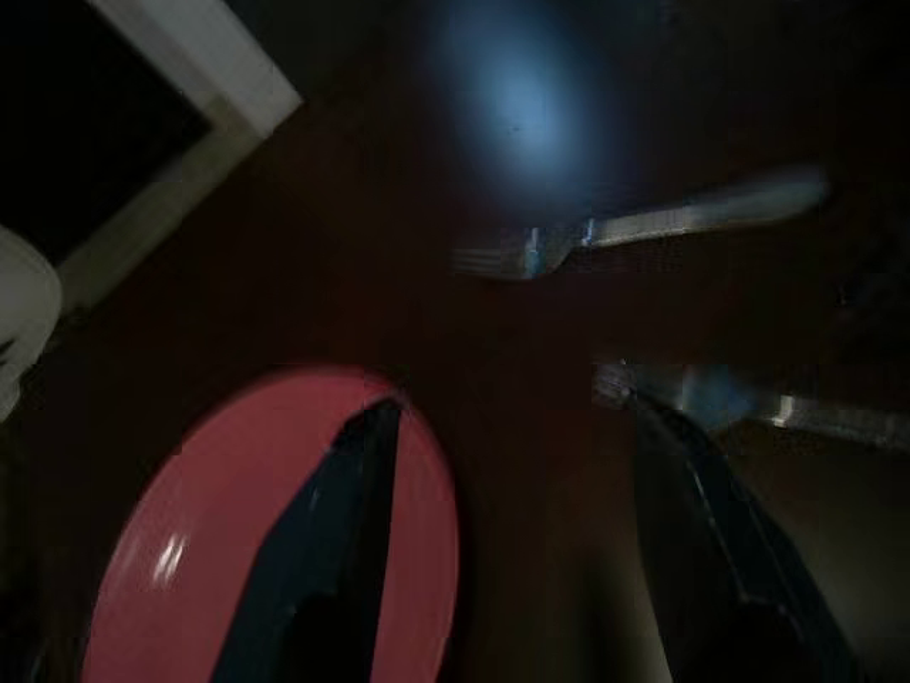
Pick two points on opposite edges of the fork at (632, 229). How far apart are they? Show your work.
Actual span: about 17.7 cm
Endpoints: (457, 271), (827, 184)
Span in the image = sqrt((827 - 457)^2 + (271 - 184)^2) = 380 px
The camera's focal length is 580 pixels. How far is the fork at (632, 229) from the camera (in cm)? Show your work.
Distance from the camera = focal length * actual span / span in the image = 580 * 17.7 / 380 = 27.0 cm
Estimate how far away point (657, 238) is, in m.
0.268
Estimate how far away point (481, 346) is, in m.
0.286
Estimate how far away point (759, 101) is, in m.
0.282
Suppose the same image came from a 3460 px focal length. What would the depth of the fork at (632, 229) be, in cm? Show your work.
Distance from the camera = focal length * actual span / span in the image = 3460 * 17.7 / 380 = 161.2 cm
